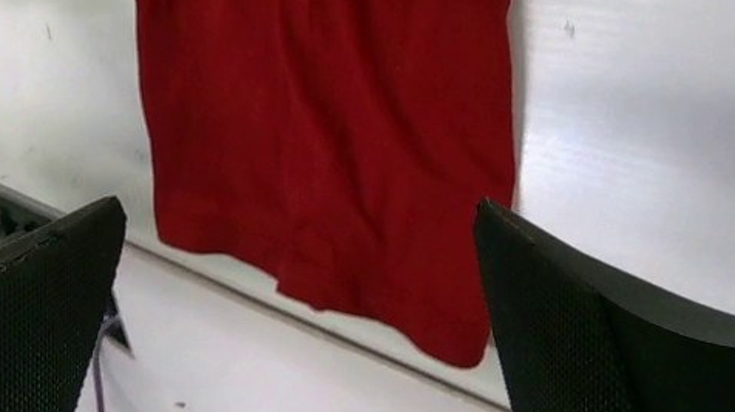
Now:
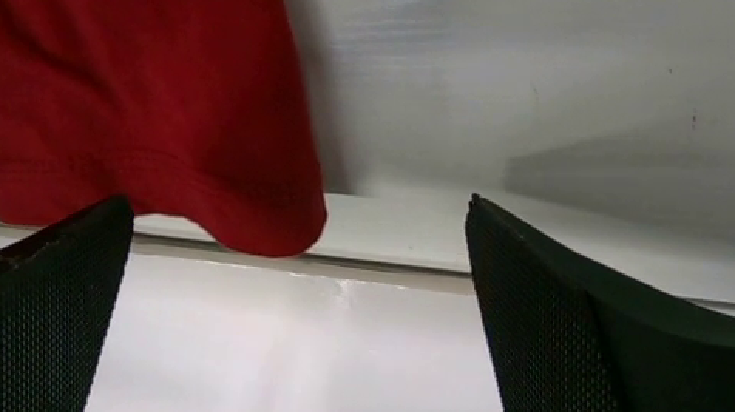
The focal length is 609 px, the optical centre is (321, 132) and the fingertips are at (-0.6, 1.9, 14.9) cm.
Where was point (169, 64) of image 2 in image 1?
[432, 239]
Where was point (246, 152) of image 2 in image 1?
[456, 300]
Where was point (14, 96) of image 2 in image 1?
[329, 227]
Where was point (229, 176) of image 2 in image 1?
[440, 311]
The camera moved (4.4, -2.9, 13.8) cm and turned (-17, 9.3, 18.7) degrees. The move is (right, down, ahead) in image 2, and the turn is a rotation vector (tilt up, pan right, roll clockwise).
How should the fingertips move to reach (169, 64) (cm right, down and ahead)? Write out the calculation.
In image 1: (432, 239)
Lens distortion: small
Without the rotation = (432, 239) rotated by (17, -9.3, -18.7) degrees = (331, 35)
Shift in x = 331 - 169 = 162 px
Pixels from centre = 331 - 321 = 10 px
Depth = (focal length * move right - pixels from centre * move ahead) / shift = (609 * 4.4 - 10 * 13.8) / 162 = (2679.6 - 138) / 162 = 2541.6 / 162 = 15.7 cm
Right of the camera = (x - centre x) * depth / focal length = (169 - 321) * 15.7 / 609 = -3.9 cm
Down from the camera = (y - centre y) * depth / focal length = (64 - 132) * 15.7 / 609 = -1.8 cm
From the fingertips = (right, down, depth) - fingertips = (-3.9, -1.8, 15.7) - (-0.6, 1.9, 14.9) = (-3.3, -3.7, 0.8) cm
Would closing now pinch that exact spot? no
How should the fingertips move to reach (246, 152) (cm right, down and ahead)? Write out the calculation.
In image 1: (456, 300)
Lens distortion: small
Without the rotation = (456, 300) rotated by (17, -9.3, -18.7) degrees = (369, 83)
Shift in x = 369 - 246 = 123 px
Pixels from centre = 369 - 321 = 48 px
Depth = (focal length * move right - pixels from centre * move ahead) / shift = (609 * 4.4 - 48 * 13.8) / 123 = (2679.6 - 662.4) / 123 = 2017.2 / 123 = 16.4 cm
Right of the camera = (x - centre x) * depth / focal length = (246 - 321) * 16.4 / 609 = -2.0 cm
Down from the camera = (y - centre y) * depth / focal length = (152 - 132) * 16.4 / 609 = 0.5 cm
From the fingertips = (right, down, depth) - fingertips = (-2.0, 0.5, 16.4) - (-0.6, 1.9, 14.9) = (-1.4, -1.4, 1.5) cm
Would closing now pinch that exact spot? no
